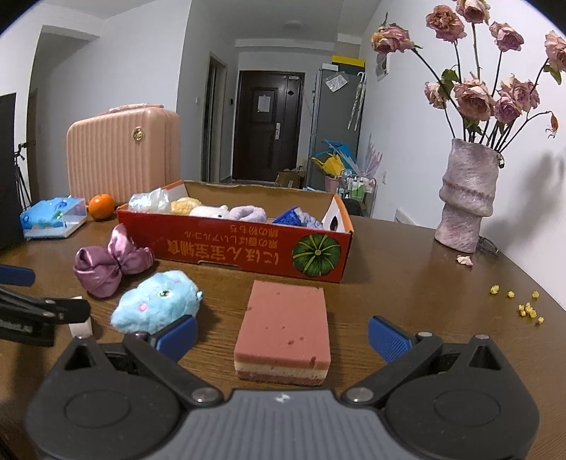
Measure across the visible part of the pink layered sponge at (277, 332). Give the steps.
Actual size ~ 7.0 cm
Opposite edges: (240, 328), (329, 339)
Apparent size = sqrt((329 - 240)**2 + (339 - 328)**2) = 90 px
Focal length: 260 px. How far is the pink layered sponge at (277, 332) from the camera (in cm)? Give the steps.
Distance = focal length * actual size / apparent size = 260 * 7.0 / 90 = 20.2 cm
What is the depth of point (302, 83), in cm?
390.7
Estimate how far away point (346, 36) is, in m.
2.60
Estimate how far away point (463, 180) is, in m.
0.43
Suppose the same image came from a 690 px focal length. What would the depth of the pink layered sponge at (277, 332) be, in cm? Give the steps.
Distance = focal length * actual size / apparent size = 690 * 7.0 / 90 = 53.7 cm
